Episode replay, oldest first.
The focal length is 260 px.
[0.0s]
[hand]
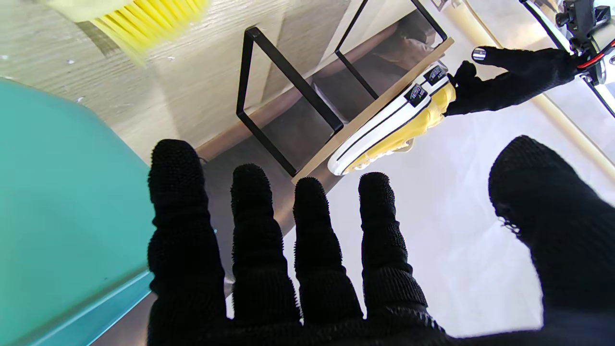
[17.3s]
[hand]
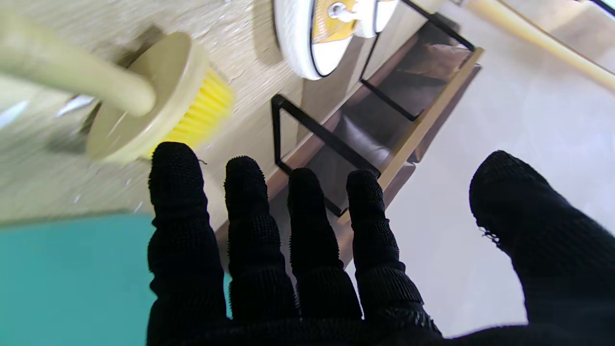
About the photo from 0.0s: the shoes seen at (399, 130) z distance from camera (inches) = 14
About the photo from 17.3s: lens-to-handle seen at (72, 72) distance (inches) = 4
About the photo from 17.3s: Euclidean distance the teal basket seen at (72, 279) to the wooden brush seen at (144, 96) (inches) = 4
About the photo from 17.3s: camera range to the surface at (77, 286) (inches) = 5
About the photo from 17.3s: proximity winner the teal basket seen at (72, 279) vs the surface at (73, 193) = teal basket seen at (72, 279)
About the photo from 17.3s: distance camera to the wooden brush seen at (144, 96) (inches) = 5
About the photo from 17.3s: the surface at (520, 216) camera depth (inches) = 3
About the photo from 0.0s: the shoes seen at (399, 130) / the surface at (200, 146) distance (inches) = 13
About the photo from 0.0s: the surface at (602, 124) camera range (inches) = 35
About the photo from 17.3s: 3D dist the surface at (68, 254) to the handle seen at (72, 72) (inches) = 4
